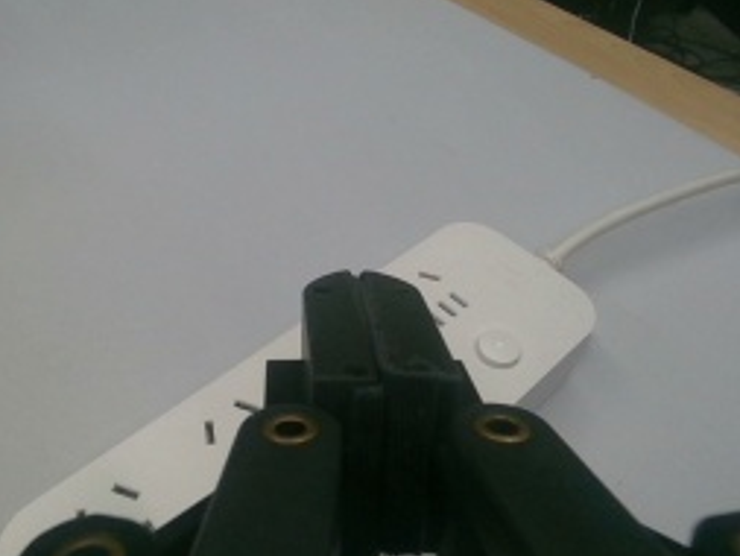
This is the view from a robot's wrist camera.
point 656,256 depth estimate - 12.3 in.
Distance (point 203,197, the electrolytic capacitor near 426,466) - Electrolytic capacitor not found.
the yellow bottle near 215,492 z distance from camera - Not in the image.
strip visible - True.
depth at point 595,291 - 11.5 in.
